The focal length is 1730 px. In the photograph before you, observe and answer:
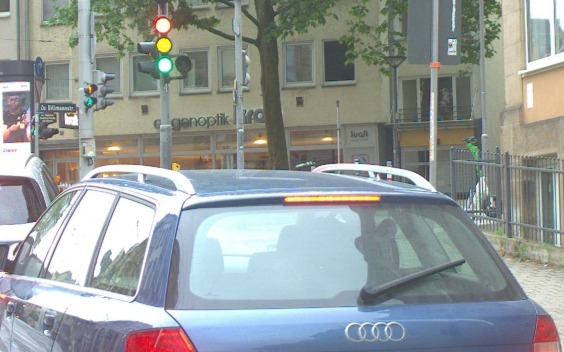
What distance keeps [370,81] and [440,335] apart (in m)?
52.1

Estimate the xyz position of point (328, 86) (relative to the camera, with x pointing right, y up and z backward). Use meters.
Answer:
(1.54, 2.98, -57.85)

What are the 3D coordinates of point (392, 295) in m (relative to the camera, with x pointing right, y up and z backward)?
(0.35, -0.38, -5.50)

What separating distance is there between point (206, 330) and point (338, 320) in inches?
16.5

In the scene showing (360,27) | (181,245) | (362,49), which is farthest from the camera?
(362,49)

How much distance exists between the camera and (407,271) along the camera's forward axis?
561cm

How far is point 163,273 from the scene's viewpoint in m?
5.63

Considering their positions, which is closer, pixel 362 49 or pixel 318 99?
pixel 318 99

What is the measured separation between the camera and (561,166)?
20.9 metres

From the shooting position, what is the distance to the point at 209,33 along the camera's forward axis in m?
59.5

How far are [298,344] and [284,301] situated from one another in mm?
209

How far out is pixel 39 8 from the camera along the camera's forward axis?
2483 inches

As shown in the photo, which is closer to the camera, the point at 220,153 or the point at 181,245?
the point at 181,245

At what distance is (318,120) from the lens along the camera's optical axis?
58.0 m

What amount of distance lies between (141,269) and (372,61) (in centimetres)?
5146

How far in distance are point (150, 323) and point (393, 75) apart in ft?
170

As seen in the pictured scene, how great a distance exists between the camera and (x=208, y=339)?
5376 mm

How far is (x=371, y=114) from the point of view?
57344 millimetres

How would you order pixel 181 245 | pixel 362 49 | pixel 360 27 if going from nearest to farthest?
pixel 181 245 < pixel 360 27 < pixel 362 49

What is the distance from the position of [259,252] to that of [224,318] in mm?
251

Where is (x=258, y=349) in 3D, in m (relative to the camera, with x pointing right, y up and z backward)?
(-0.07, -0.54, -5.41)

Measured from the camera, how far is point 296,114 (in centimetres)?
5055

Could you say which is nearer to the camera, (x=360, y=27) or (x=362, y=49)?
(x=360, y=27)
